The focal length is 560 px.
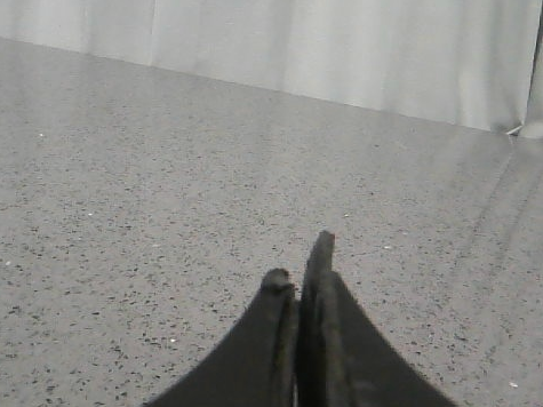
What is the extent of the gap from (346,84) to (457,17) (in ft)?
0.552

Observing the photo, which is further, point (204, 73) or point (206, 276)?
point (204, 73)

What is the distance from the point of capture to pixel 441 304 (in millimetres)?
321

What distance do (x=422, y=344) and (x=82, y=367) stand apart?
6.25 inches

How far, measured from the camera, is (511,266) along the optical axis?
0.381 m

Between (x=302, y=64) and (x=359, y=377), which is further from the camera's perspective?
(x=302, y=64)

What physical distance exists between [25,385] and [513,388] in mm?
210

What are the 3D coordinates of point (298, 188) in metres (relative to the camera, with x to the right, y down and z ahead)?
(0.022, -0.013, 0.453)

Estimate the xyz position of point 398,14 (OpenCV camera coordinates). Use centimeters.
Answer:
(16.7, -24.9, 72.3)

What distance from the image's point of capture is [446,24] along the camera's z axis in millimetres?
722

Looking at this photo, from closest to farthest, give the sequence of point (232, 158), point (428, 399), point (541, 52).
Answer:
point (428, 399) → point (232, 158) → point (541, 52)

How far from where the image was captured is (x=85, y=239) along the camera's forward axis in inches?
12.88

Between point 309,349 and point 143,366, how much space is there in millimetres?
156

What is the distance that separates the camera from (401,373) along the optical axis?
80 millimetres

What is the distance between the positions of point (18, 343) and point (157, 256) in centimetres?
9.3

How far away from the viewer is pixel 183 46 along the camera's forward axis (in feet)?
2.506

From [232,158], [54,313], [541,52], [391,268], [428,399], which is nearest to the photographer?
[428,399]

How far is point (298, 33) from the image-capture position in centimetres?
74.8

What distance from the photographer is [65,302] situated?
0.890ft

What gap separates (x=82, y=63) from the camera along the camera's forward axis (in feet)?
2.384

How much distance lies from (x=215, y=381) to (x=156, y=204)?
317 mm

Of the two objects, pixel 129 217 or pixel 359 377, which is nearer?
pixel 359 377

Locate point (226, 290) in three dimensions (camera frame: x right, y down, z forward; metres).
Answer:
(-0.023, 0.046, 0.300)
